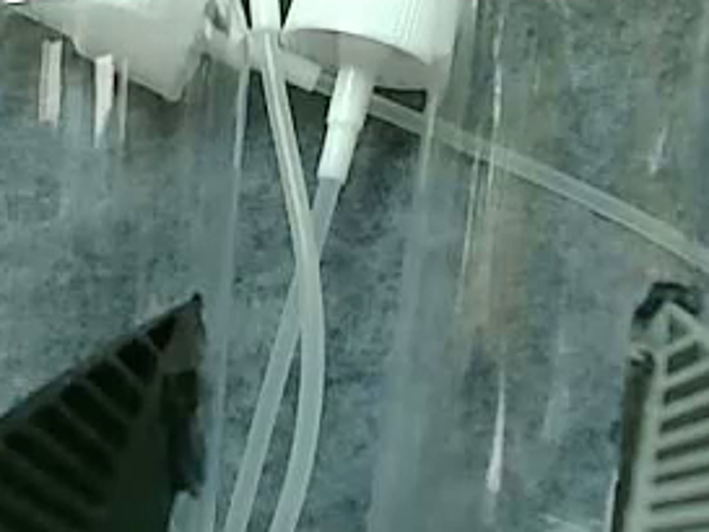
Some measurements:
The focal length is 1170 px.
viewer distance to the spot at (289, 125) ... 0.171 m.
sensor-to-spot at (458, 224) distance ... 0.172 m.
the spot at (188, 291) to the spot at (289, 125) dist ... 0.029 m.
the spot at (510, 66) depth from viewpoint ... 0.173 m.
